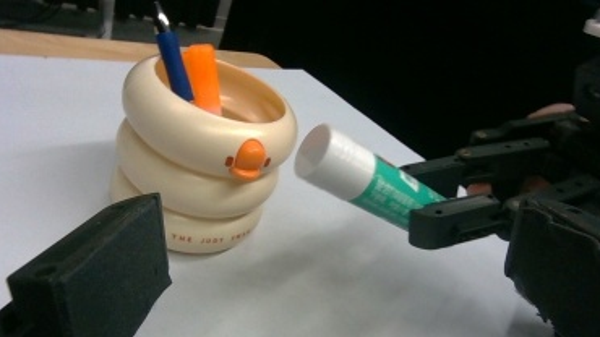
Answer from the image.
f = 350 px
Question: Give me the longest visible dimension of the glue stick located at (338,166). Round it. Answer in a sentence.
Answer: It's 2 inches long.

Question: Which has the larger distance to the camera, the blue pen located at (167,42) or the glue stick located at (338,166)? Tell me briefly.
Answer: The blue pen.

Question: If you stretched a string from the glue stick located at (338,166) straight to the blue pen located at (167,42), how long would it be? Round it. Tell me briefly.
Answer: approx 5 inches

